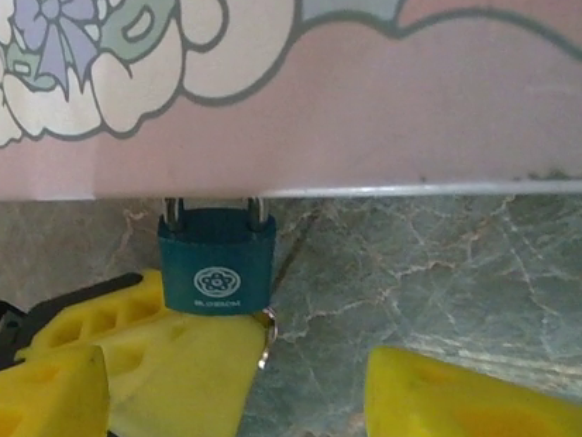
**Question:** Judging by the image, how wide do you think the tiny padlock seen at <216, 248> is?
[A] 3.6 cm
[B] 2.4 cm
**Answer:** [B] 2.4 cm

